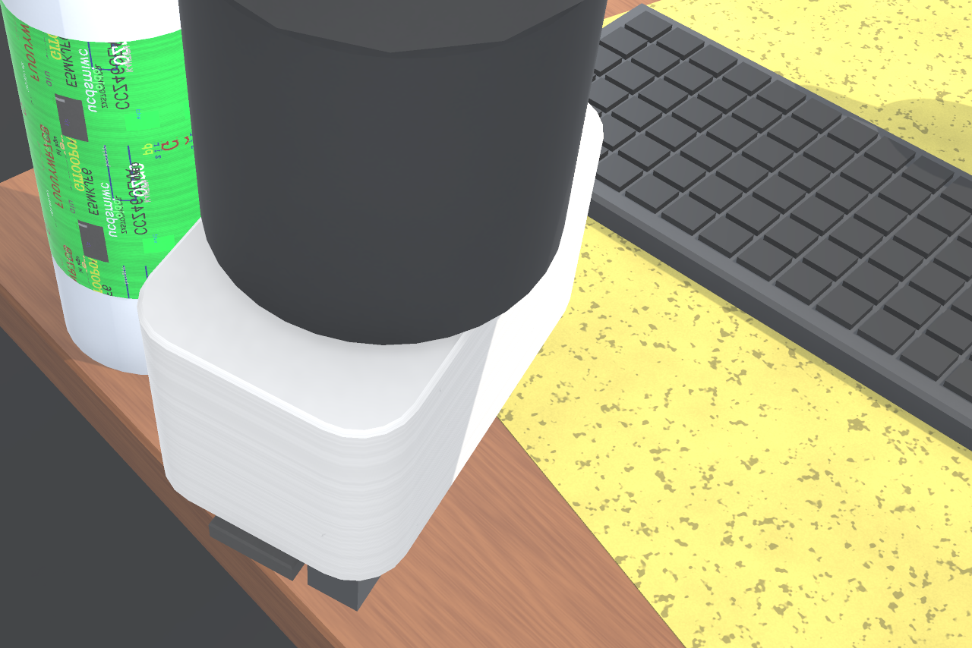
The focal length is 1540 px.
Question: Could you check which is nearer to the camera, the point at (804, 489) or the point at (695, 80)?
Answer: The point at (804, 489).

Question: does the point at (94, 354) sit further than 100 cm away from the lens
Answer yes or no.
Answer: No.

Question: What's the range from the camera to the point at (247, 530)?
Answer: 32.2 cm.

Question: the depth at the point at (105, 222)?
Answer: 52.6 cm.

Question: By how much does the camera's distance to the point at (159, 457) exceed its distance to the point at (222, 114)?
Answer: 30.4 cm.

